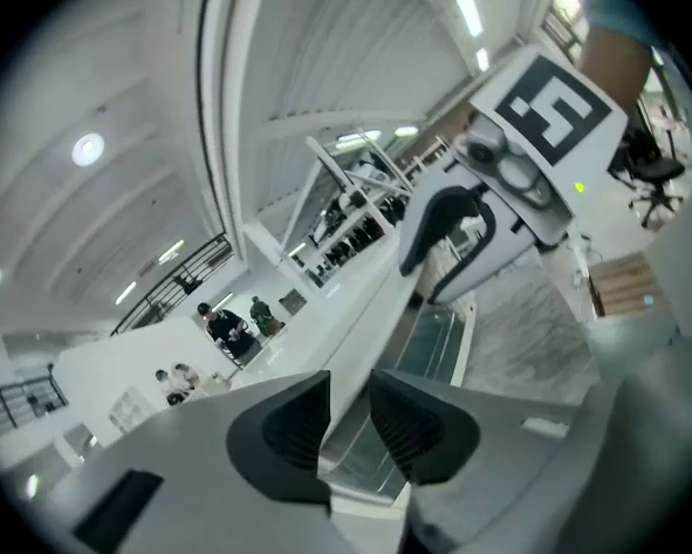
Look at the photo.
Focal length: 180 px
Input: I'd like the distance from the camera to the surface at (259, 224). No need to be exact. Tell me briefly.
Output: About 2.62 metres.
Input: Does the surface at (506, 261) fall at a range of less than 0.072 metres from the camera?
Output: nope
Input: Of the surface at (479, 307) and the surface at (452, 226), is the latter farther from the camera?
Output: nope
Input: Estimate how far from the lens the surface at (226, 187) is. No need to be exact. Tell me briefly.
Output: Approximately 1.90 metres.
Input: Work out how far the surface at (468, 349) is from the camera's viewpoint. No need to be exact. Answer in a sentence.
Output: The surface at (468, 349) sits about 0.28 metres away.
Input: What is the distance between the camera and the surface at (490, 336)? No need to be exact. Tell me briefly.
Output: Depth: 0.28 metres.
Input: If you measured straight from the surface at (452, 226) to the surface at (479, 307) with a ruler, what would you get? No need to be exact. Answer in a sentence.
Output: They're about 0.30 metres apart.
